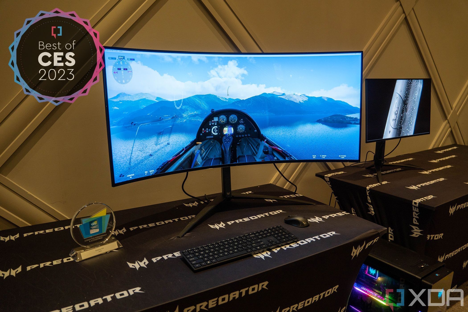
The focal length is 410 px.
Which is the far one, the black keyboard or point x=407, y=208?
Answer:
Point x=407, y=208 is further away.
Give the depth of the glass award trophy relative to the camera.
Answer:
Maybe 1.33 meters.
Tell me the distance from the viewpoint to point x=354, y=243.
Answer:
Point x=354, y=243 sits about 1.39 meters away.
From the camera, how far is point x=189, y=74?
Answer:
Maybe 1.48 meters.
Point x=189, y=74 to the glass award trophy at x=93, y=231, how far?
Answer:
I get 0.63 meters.
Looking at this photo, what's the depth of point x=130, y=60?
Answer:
It's about 1.36 meters away.
